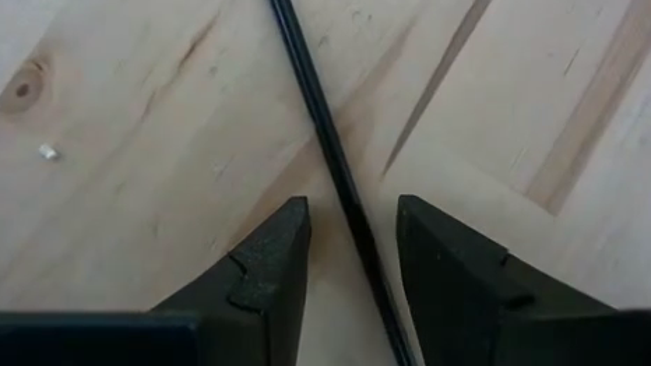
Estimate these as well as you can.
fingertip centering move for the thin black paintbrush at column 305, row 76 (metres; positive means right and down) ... (-0.01, -0.03)
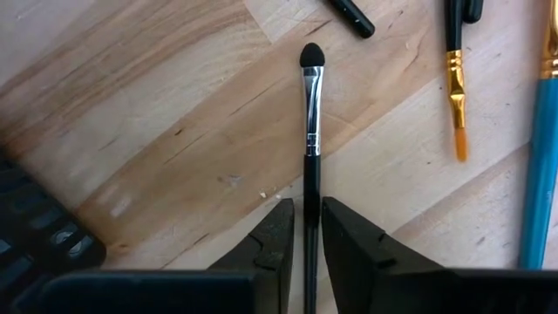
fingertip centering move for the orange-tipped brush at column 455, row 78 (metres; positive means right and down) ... (0.05, -0.05)
